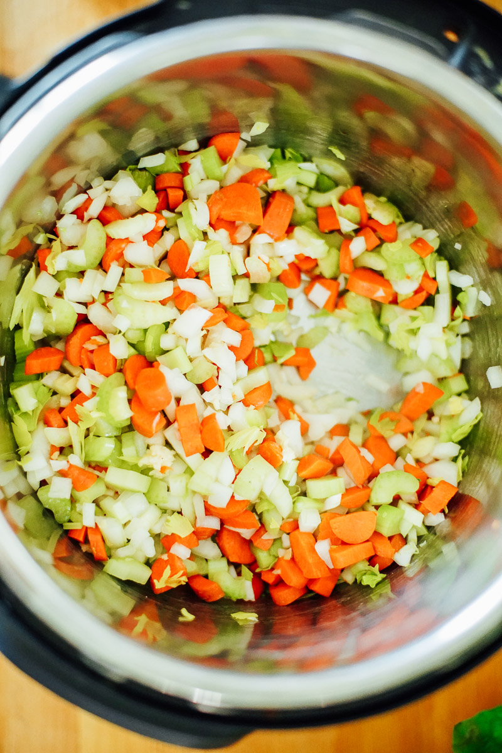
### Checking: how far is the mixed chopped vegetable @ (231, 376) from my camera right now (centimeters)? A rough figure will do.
Estimated at 33 cm.

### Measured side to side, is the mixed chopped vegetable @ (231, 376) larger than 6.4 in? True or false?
True.

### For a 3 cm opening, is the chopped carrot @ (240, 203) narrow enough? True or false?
True.

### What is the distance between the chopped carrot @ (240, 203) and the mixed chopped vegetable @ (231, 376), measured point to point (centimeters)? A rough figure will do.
Just about 8 cm.

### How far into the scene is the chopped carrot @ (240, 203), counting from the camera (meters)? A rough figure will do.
Approximately 0.33 m.

